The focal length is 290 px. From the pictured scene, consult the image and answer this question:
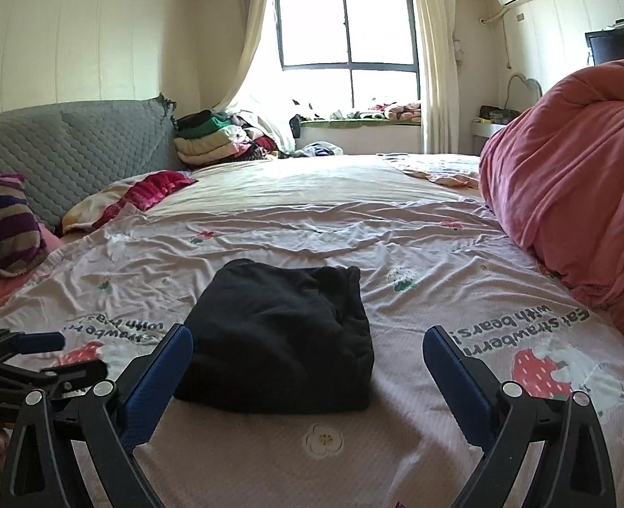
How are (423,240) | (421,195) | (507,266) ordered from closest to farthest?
(507,266) < (423,240) < (421,195)

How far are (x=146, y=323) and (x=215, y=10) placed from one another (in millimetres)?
3420

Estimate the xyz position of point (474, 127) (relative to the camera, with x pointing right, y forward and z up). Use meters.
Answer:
(1.778, 2.534, 1.362)

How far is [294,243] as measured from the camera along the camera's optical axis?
60.7cm

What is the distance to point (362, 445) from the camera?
0.198 metres

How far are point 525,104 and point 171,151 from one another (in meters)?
3.384

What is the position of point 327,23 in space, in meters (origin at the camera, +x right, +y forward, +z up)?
(0.203, 2.724, 2.873)

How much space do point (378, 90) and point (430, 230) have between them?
3.222 meters

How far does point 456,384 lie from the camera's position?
3.08 inches

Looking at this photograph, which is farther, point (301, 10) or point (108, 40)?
point (301, 10)

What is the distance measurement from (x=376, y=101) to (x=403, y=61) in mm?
761

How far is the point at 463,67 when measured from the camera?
2273mm

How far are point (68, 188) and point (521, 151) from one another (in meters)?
1.572

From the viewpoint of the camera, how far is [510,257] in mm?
457

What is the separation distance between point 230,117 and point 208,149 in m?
0.410

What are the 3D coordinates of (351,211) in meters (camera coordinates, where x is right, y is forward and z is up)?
(0.100, 0.720, 0.107)

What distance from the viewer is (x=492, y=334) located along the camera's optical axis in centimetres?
29.4

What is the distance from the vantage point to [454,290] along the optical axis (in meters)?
0.387

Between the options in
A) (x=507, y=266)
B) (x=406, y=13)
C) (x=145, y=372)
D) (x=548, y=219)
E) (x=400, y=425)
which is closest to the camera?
(x=145, y=372)

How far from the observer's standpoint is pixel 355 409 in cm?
23.0

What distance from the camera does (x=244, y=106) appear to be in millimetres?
2256

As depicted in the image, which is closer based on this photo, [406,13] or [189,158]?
[189,158]
